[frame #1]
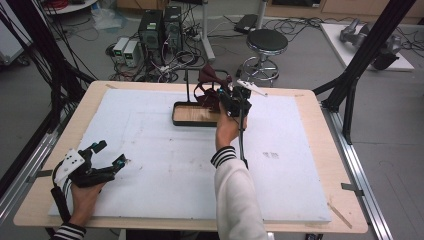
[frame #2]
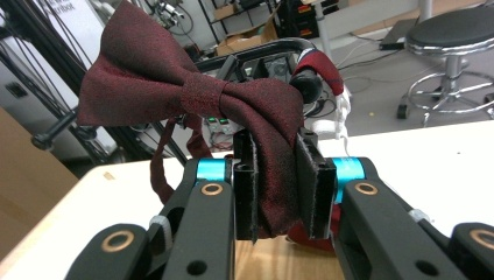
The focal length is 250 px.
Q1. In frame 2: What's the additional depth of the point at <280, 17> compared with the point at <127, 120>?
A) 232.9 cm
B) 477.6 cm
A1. A

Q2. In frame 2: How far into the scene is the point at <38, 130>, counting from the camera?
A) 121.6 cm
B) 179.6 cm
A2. B

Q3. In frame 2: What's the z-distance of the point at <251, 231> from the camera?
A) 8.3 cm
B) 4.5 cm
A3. A

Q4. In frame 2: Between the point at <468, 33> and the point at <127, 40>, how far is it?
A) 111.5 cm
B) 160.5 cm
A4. A

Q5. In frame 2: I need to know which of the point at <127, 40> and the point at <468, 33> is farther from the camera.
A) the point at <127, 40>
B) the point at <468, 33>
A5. B

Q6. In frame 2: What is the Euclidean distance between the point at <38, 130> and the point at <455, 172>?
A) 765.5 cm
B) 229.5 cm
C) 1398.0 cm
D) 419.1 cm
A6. B

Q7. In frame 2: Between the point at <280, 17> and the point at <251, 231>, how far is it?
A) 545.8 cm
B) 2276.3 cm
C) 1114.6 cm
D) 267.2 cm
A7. D

